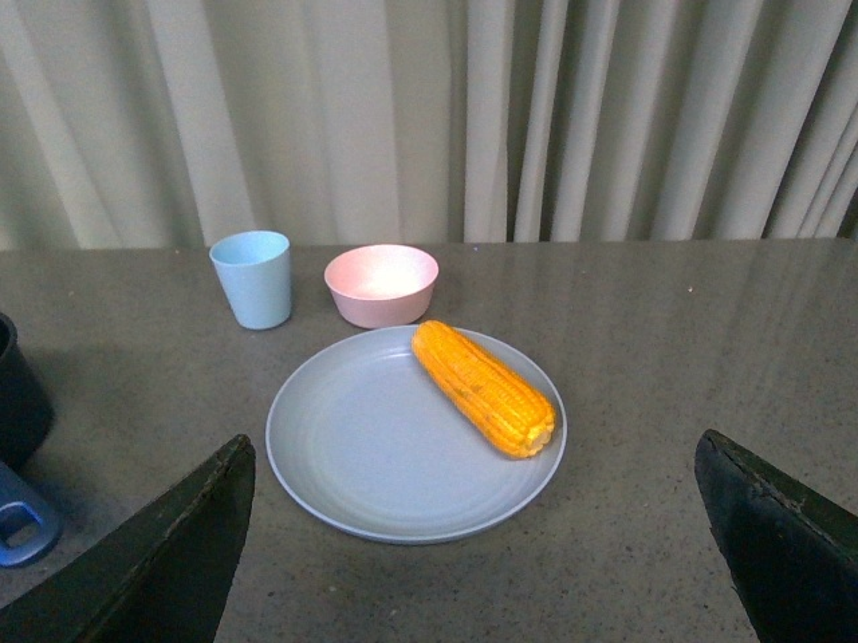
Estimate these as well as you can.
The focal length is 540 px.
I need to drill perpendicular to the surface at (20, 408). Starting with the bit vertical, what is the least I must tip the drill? 83 degrees.
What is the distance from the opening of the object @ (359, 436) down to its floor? 2.3 cm.
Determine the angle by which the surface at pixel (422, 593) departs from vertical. 90 degrees.
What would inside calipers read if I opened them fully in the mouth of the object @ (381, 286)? 11.2 cm.
